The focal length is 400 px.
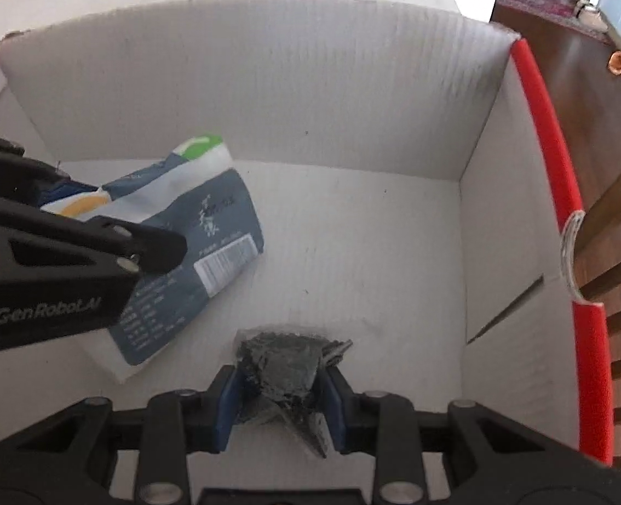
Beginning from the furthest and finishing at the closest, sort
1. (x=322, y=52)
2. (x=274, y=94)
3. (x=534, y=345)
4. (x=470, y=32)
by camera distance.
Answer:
(x=274, y=94) → (x=322, y=52) → (x=470, y=32) → (x=534, y=345)

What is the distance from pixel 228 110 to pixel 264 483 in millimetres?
188

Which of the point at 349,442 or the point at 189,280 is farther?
the point at 189,280

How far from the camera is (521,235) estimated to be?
141 millimetres

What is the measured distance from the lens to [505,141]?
161 millimetres

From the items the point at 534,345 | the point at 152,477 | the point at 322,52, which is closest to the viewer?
the point at 152,477

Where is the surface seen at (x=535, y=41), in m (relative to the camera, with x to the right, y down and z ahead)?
(1.161, -1.086, 1.650)

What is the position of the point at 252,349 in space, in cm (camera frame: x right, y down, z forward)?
(-2.0, 3.4, 13.9)

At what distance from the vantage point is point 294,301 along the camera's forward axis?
0.655 feet

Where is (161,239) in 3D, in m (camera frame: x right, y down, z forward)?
(-0.056, -0.005, 0.147)

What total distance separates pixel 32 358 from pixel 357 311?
18.1 centimetres

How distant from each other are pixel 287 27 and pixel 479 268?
14.3cm

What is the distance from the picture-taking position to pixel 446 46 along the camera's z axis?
0.523ft

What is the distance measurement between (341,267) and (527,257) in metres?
0.10

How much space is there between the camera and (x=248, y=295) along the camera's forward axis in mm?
201

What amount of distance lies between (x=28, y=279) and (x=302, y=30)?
153mm

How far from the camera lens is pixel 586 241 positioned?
42.3cm

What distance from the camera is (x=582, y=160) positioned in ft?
4.18

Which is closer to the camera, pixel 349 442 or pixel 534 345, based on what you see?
pixel 349 442

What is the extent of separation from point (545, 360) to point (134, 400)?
0.572 feet

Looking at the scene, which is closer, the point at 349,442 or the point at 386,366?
the point at 349,442

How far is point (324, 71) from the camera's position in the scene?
0.605 feet

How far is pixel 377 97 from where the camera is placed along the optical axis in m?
0.19
